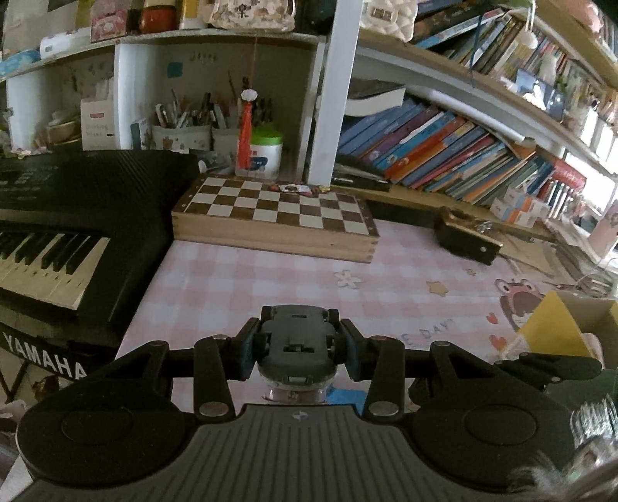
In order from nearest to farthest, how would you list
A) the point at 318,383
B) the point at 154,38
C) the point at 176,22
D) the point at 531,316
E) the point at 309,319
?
the point at 318,383 < the point at 309,319 < the point at 531,316 < the point at 176,22 < the point at 154,38

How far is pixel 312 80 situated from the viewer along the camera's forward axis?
443 mm

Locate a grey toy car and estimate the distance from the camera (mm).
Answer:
(296, 340), 129 mm

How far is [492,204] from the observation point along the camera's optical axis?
602 mm

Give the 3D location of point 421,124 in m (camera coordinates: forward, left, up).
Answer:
(0.507, -0.249, 0.267)

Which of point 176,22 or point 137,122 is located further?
point 137,122

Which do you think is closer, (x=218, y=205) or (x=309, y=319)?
(x=309, y=319)

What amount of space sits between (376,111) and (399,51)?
0.12m

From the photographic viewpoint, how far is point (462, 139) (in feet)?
1.70

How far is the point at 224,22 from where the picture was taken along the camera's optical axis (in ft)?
1.03

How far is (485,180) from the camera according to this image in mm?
569

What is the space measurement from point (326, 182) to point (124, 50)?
0.49 m

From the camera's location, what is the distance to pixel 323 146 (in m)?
0.46

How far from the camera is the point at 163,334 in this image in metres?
0.27

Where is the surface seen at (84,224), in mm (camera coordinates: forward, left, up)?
(336, 313, 47)

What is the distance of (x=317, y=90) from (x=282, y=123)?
9.66 inches

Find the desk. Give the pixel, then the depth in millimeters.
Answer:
(240, 278), 349 millimeters

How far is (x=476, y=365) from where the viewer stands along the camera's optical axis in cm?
7.4

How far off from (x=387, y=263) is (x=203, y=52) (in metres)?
0.67
